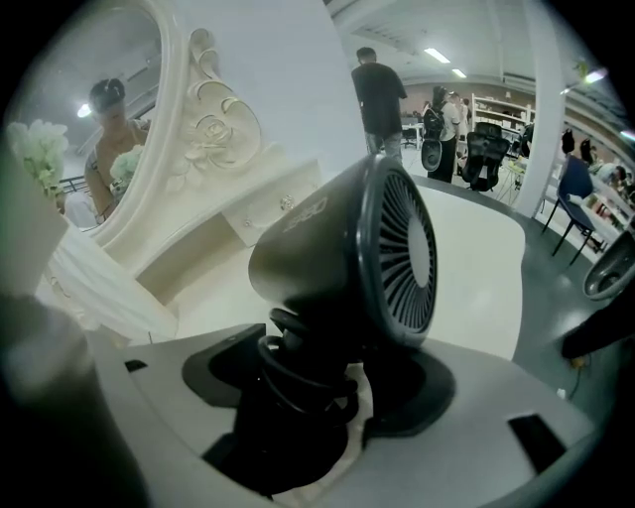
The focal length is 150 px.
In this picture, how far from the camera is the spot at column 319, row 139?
It's roughly 32.6 centimeters from the lens.
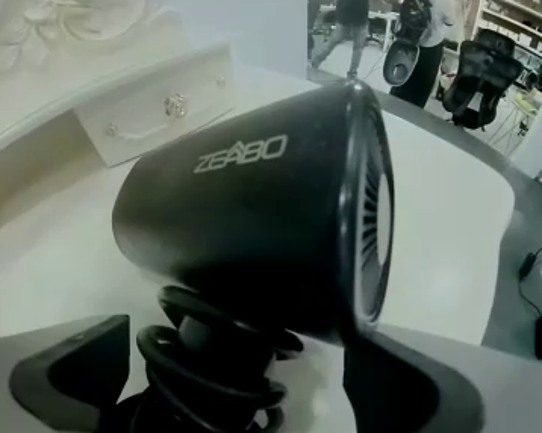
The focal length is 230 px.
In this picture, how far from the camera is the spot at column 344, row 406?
It's roughly 9.9 centimeters from the lens.
